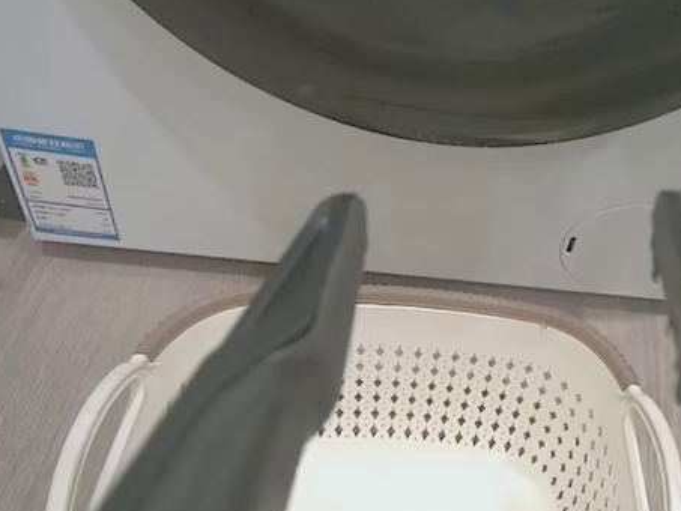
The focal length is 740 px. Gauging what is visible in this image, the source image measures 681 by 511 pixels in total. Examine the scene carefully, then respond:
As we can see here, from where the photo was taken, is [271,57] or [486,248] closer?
[271,57]

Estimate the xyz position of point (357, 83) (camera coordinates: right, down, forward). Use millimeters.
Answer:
(9, -109, 473)

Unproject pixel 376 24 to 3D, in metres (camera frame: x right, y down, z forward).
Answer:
(0.019, -0.140, 0.445)

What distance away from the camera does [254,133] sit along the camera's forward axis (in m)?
0.570

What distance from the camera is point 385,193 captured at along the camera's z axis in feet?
1.963

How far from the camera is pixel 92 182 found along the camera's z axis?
2.103 feet

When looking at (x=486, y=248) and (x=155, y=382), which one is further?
(x=486, y=248)

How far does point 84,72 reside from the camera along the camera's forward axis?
554mm

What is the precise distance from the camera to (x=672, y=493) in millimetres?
373

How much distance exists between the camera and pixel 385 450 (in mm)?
577

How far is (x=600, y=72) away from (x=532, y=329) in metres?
0.174

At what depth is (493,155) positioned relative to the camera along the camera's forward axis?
1.797 ft

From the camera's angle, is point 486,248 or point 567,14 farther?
point 486,248

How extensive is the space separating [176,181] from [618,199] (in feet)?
1.144

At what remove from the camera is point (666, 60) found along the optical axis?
0.405m

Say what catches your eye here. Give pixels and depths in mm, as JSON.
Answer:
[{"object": "washing machine door", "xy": [537, 60], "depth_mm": 432}, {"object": "white washing machine", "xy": [205, 163], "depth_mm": 604}]

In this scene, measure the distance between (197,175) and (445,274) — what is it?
22.1 centimetres

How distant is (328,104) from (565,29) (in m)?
0.162
